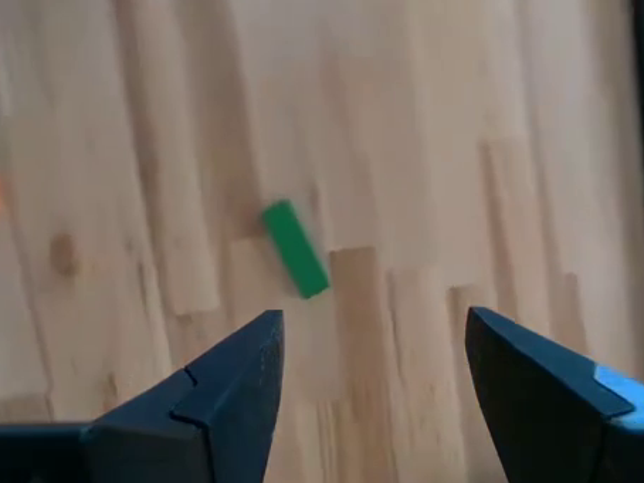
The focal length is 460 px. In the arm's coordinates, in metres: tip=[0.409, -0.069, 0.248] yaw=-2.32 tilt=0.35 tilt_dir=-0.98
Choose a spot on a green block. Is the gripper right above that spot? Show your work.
Green block: pixel (304, 266)
Spot straight below the gripper: (324, 266)
Error right in the image ≈ -0.016 m
Error up in the image ≈ 0.001 m
Image right, in the arm's axes = (cos(yaw), sin(yaw)) = (cos(-2.32), sin(-2.32)) = (-0.681, -0.732)
Image up, in the arm's axes = (-sin(yaw), cos(yaw)) = (0.732, -0.681)
Move = error right · image right + error up · image up = -0.016 · (-0.681, -0.732) + 0.001 · (0.732, -0.681) = (0.012, 0.011) m
New position = tip + move = (0.409, -0.069) + (0.012, 0.011) = (0.421, -0.058) m
Distance to move = √(0.012² + 0.011²) = 0.016 m
Lined up (within 0.02 m)? 0.016 < 0.02, so yes
